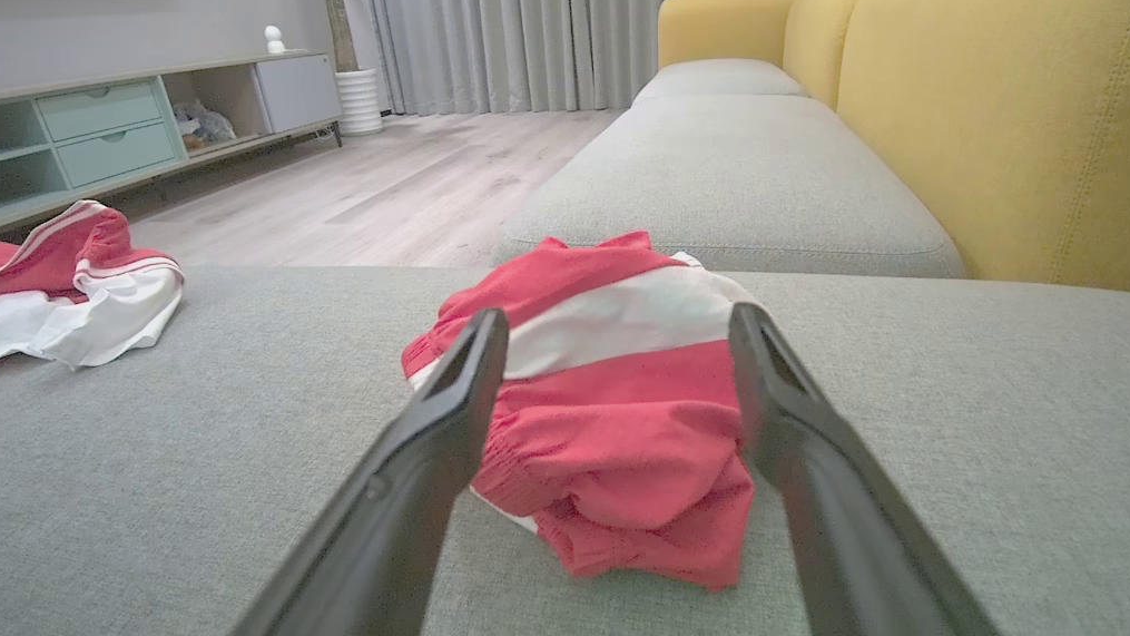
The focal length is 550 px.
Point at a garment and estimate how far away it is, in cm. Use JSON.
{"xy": [612, 461], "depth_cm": 17.0}
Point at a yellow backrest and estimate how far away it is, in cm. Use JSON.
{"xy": [1082, 86], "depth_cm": 49.4}
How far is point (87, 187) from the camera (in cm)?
175.0
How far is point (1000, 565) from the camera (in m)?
0.203
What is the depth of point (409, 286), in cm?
45.2
